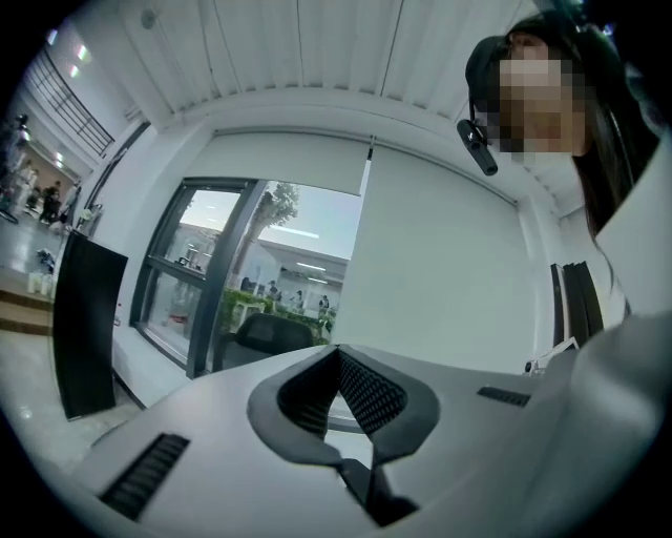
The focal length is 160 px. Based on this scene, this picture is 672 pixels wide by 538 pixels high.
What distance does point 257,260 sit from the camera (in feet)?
3.293

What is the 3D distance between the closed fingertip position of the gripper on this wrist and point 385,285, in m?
0.823

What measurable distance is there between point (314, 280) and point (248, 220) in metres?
0.710

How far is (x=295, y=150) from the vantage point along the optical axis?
1.142m

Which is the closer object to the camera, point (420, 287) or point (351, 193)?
point (420, 287)

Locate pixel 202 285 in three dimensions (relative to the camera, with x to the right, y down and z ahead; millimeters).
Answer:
(-923, 122, 903)

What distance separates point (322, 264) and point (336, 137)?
118.7 cm

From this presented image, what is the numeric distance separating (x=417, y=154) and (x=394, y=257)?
1.066 metres

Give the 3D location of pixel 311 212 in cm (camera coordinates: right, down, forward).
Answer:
(-16.9, -38.1, 105.7)

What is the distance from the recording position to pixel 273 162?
110.4cm

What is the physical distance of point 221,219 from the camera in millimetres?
1077

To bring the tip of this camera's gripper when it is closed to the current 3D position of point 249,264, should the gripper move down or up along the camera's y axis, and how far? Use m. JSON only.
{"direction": "up", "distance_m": 0.077}

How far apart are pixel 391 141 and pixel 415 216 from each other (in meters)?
0.825

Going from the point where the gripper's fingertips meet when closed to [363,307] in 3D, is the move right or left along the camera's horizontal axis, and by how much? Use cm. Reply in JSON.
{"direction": "right", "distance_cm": 14.7}

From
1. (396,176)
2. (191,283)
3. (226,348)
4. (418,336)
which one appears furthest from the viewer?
(396,176)

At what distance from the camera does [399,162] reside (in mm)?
1143

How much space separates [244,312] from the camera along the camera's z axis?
3.061ft

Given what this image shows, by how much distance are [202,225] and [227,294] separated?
663mm

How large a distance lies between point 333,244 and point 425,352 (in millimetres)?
863

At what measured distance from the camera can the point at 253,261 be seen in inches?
39.49

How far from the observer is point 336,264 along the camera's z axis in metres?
0.972

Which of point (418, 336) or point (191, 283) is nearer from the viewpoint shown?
point (418, 336)

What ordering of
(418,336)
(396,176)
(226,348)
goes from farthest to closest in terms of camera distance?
(396,176)
(418,336)
(226,348)

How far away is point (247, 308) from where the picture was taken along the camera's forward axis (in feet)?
3.081

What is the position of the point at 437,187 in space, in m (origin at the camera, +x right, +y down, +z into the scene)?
(0.830, -0.657, 1.087)

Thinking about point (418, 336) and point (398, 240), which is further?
point (398, 240)

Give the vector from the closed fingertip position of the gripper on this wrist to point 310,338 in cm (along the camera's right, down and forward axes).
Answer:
(-12.6, 27.8, 58.5)
